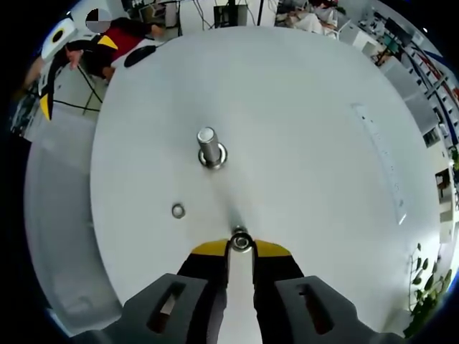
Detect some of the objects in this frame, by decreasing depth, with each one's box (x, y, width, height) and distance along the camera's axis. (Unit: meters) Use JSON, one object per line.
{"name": "metal bolt", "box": [197, 127, 30, 42], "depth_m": 0.163}
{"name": "metal bolt", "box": [231, 226, 21, 27], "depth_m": 0.123}

